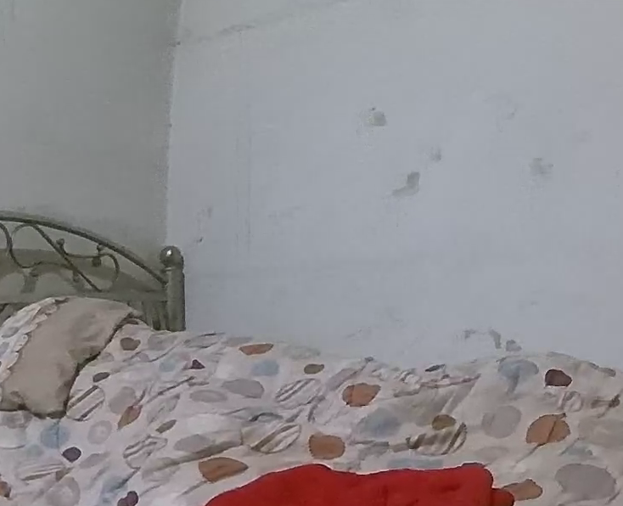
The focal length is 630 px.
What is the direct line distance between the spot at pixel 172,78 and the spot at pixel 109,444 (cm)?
182 cm

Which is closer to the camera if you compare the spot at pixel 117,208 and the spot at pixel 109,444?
the spot at pixel 109,444

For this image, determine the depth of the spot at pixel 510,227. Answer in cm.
171 cm

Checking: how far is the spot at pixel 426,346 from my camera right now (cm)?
181 cm

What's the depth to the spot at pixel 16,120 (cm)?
179 cm

